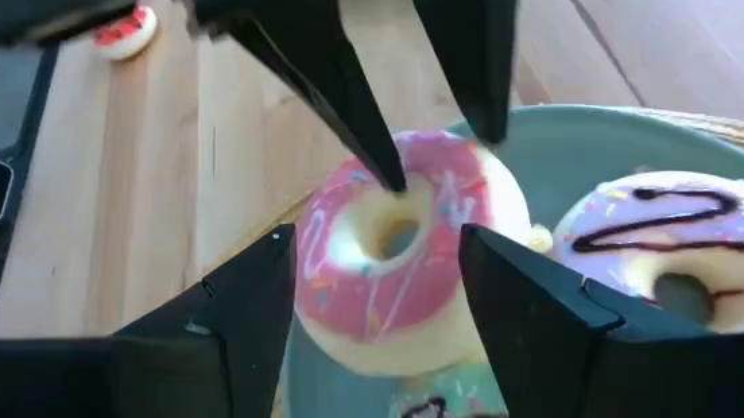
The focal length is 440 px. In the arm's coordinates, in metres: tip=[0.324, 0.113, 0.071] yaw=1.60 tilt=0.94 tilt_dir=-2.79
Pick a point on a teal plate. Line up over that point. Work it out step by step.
Teal plate: pixel (573, 147)
Spot straight below the gripper: (407, 269)
Offset right in the image ≈ 0.058 m
Offset up in the image ≈ 0.058 m
Image right, in the arm's axes = (cos(yaw), sin(yaw)) = (cos(1.60), sin(1.60)) = (-0.029, 1.000)
Image up, in the arm's axes = (-sin(yaw), cos(yaw)) = (-1.000, -0.029)
Move = offset right × image right + offset up × image up = 0.058 × (-0.029, 1.000) + 0.058 × (-1.000, -0.029) = (-0.060, 0.056) m
Target = tip + move = (0.324, 0.113) + (-0.060, 0.056) = (0.264, 0.169) m
Distance to move = √((-0.060)² + 0.056²) = 0.082 m
Lined up already (within 0.02 m)? 0.082 ≥ 0.02, so no
